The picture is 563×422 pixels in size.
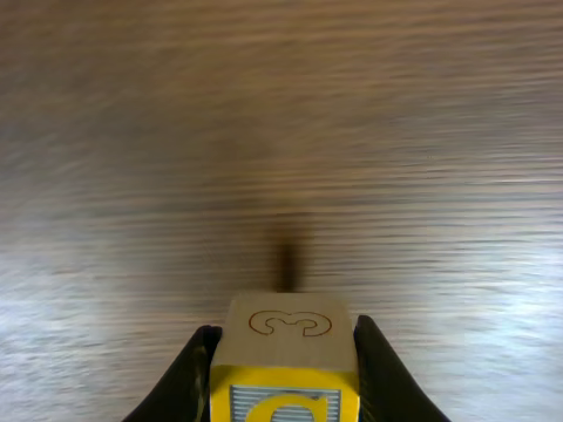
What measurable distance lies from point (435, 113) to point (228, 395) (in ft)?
0.277

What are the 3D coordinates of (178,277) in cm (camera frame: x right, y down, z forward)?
(-3.1, 2.0, 11.6)

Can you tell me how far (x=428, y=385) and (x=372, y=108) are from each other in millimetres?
94

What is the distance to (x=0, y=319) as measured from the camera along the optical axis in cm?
12.2

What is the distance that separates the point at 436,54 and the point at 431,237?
5.0 centimetres

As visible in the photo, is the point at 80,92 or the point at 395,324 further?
the point at 395,324

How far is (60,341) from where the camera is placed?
12.4 centimetres

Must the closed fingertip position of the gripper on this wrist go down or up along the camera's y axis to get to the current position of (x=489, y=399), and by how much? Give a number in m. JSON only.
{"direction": "down", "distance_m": 0.030}

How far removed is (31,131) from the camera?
0.103 metres

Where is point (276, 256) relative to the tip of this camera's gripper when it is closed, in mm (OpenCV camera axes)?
(1, -20, 19)

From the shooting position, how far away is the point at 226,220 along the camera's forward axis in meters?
0.111

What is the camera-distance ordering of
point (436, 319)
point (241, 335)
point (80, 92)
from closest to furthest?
point (241, 335) → point (80, 92) → point (436, 319)

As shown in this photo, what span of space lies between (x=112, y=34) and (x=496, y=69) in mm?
99

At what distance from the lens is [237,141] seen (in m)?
0.104

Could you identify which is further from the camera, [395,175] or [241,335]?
[395,175]

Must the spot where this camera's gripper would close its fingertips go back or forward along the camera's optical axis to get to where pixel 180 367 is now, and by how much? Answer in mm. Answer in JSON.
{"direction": "back", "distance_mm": 25}

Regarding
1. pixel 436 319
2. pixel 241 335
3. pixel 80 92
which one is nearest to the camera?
pixel 241 335

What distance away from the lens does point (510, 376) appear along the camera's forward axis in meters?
0.127

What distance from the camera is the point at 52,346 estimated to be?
0.409 ft

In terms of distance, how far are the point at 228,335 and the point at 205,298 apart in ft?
0.135

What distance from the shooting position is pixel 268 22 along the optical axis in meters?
0.095

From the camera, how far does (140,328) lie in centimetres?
12.2

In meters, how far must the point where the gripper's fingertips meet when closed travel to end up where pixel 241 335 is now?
0.019

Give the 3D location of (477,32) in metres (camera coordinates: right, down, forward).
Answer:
(0.049, -0.045, 0.095)

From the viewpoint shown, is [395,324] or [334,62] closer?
[334,62]

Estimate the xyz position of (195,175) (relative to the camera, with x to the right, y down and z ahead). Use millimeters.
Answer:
(-24, -10, 107)

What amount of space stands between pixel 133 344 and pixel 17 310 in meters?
0.039
